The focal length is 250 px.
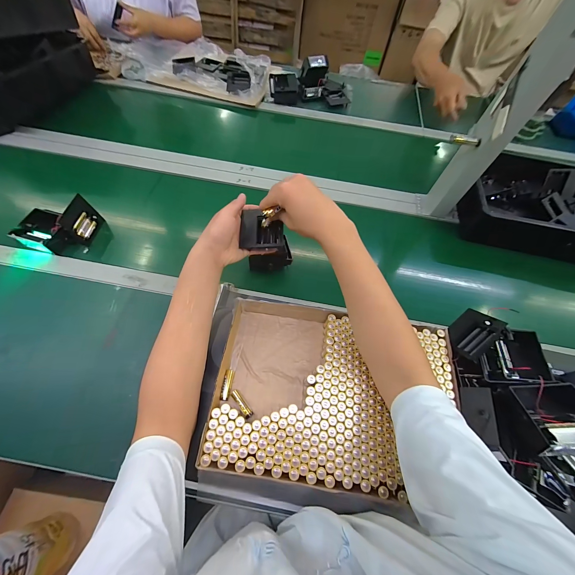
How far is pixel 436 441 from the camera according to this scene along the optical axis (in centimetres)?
25.4

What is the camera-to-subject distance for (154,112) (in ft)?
3.671

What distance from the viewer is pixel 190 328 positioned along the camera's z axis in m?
0.366

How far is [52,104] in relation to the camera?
2.486 ft

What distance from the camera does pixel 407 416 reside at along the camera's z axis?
29.1 centimetres

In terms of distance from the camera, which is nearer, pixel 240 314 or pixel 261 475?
pixel 261 475

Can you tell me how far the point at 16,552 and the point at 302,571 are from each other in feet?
1.296

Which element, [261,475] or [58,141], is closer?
[261,475]

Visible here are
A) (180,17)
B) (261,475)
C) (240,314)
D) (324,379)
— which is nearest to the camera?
(261,475)

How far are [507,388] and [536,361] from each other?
8.6 centimetres

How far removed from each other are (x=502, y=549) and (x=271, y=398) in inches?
11.80

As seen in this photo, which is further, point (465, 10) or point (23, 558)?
point (465, 10)

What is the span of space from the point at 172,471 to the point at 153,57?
1.437m

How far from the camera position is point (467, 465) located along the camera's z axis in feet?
0.750

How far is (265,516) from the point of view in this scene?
15.66 inches

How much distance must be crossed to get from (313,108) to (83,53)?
782 millimetres

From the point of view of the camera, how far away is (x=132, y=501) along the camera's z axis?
24.4 cm

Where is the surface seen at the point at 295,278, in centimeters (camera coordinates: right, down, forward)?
(1.9, -2.1, 57.9)

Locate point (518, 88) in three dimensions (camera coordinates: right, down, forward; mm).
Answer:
(397, -342, 426)

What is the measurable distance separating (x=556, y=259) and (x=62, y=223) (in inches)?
45.70

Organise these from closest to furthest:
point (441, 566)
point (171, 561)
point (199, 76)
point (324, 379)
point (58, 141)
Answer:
point (441, 566)
point (171, 561)
point (324, 379)
point (58, 141)
point (199, 76)

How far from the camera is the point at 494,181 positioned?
709 millimetres

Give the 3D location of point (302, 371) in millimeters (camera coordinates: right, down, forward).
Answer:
(26, 151, 444)
